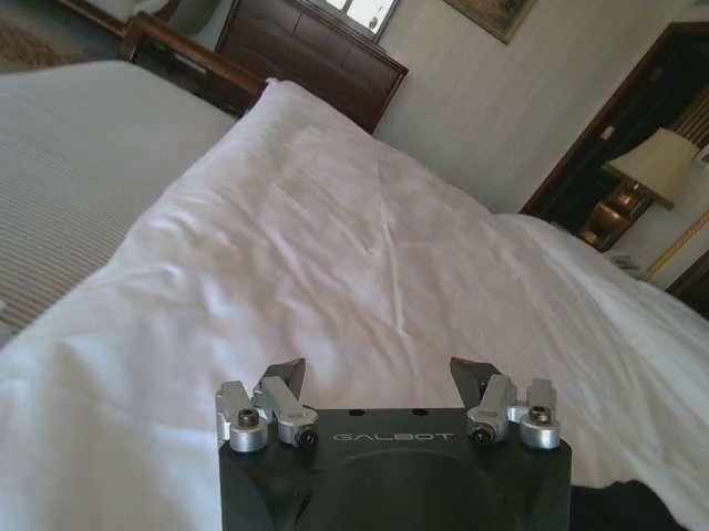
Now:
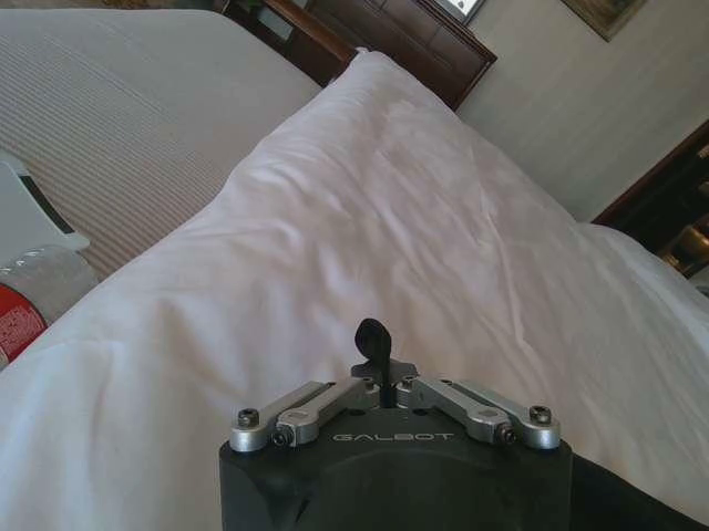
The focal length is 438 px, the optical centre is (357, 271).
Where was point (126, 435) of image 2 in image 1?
[27, 445]
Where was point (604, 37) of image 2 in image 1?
[503, 40]
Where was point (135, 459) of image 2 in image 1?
[34, 461]
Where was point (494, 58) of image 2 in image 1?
[406, 70]
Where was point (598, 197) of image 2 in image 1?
[523, 186]
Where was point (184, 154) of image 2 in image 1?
[96, 207]
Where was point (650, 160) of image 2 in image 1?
[563, 147]
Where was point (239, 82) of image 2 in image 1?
[150, 129]
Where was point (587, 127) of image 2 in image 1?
[502, 124]
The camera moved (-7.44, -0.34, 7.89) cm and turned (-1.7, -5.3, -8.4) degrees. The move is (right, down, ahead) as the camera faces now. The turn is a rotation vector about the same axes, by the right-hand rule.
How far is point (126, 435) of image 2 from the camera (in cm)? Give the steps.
In image 1: (27, 445)
Lens distortion: small
Without the rotation = (27, 445) rotated by (1.7, 5.3, 8.4) degrees = (70, 376)
Disparity in y = 376 - 435 = -59 px
Pixels from centre = 376 - 271 = 105 px
Depth = (focal length × move down - pixels from centre × move ahead) / disparity = (438 × (-0.34) - 105 × 7.89) / (-59) = (-148.92 - 828.45) / (-59) = -977.37 / (-59) = 16.6 cm
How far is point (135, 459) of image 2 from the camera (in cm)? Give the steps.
In image 1: (34, 461)
Lens distortion: small
Without the rotation = (34, 461) rotated by (1.7, 5.3, 8.4) degrees = (74, 392)
Disparity in y = 392 - 459 = -67 px
Pixels from centre = 392 - 271 = 121 px
Depth = (focal length × move down - pixels from centre × move ahead) / disparity = (438 × (-0.34) - 121 × 7.89) / (-67) = (-148.92 - 954.69) / (-67) = -1103.61 / (-67) = 16.5 cm
